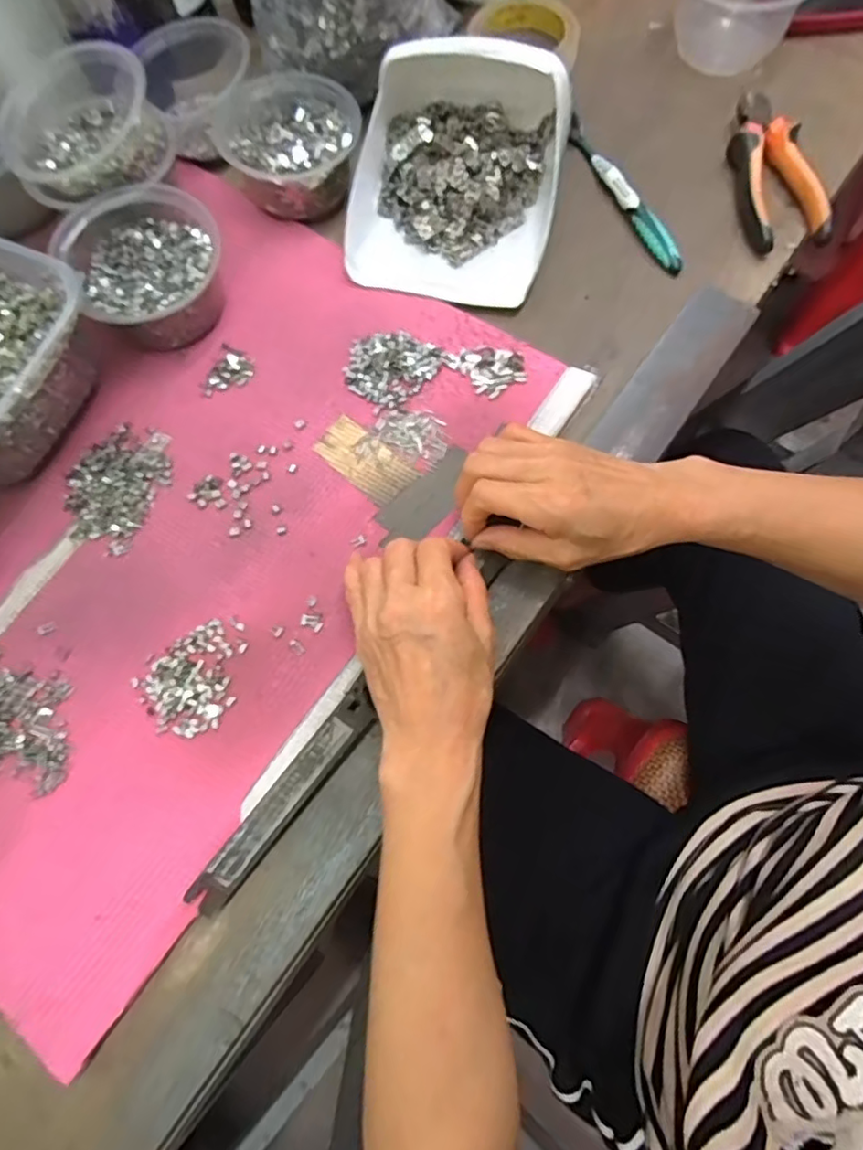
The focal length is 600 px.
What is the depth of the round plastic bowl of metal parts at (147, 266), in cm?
43.9
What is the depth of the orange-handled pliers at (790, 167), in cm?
47.7
